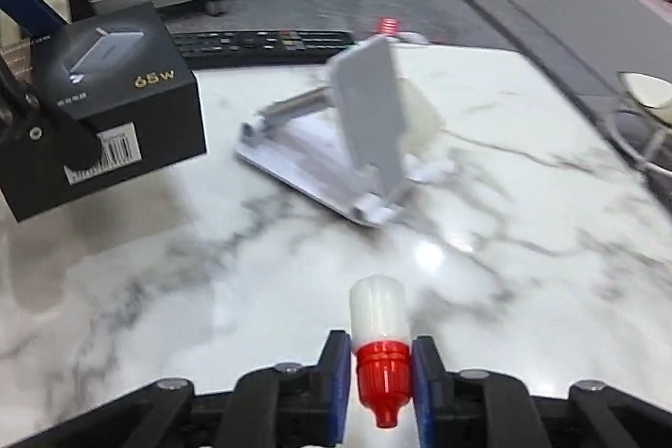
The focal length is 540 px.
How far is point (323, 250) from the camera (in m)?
0.307
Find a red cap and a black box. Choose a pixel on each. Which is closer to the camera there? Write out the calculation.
Red cap: at (383, 360), depth ≈ 13.4 cm
Black box: at (116, 73), depth ≈ 21.7 cm
Depths: 13.4 < 21.7
Closer to the camera: red cap
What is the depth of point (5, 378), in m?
0.202
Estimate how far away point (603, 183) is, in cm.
42.1
